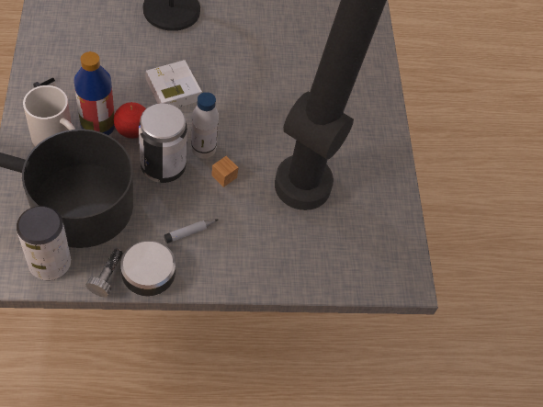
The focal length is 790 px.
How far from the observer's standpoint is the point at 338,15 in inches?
41.88

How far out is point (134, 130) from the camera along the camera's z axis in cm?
134.8

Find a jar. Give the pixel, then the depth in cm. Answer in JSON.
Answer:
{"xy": [163, 142], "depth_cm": 124.7}

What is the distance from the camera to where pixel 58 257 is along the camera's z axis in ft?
3.860

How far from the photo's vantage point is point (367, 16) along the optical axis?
1041mm

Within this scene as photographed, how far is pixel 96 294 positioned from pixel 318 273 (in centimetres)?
35.6

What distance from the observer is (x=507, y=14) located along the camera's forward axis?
2579 millimetres

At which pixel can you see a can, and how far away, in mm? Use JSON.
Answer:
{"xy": [148, 268], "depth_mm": 1214}

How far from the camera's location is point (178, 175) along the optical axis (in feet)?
4.390

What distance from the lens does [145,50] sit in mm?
1502

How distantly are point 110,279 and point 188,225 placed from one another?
0.154 meters

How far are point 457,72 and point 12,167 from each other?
1.578 m

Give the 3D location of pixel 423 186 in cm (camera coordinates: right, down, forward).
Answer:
(41.6, -4.5, 216.7)

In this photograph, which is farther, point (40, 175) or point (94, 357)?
point (94, 357)

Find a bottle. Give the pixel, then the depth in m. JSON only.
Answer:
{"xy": [205, 126], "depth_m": 1.304}

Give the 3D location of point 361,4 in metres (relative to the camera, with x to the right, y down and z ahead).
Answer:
(0.117, -0.260, 1.028)

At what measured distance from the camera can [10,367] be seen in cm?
176.9

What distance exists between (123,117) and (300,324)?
786 mm

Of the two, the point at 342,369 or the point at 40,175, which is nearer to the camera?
the point at 40,175
